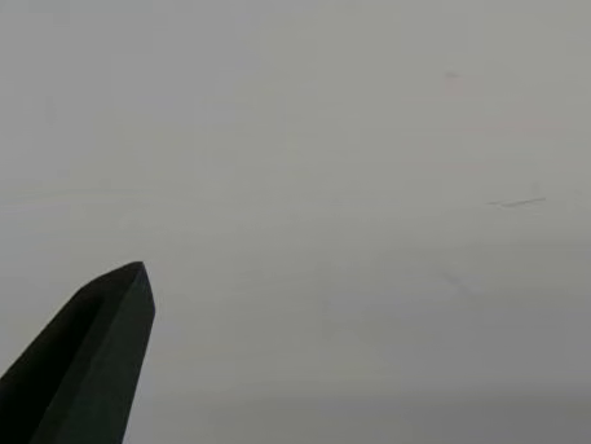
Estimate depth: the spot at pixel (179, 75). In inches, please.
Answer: around 11.7in
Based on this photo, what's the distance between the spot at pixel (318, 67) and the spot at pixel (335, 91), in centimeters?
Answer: around 0.9cm
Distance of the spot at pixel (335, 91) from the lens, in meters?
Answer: around 0.281m
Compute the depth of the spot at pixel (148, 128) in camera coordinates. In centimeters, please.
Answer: around 30.3cm
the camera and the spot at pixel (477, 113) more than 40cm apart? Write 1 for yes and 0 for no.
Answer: 0
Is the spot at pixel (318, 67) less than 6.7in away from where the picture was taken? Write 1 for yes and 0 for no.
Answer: 0
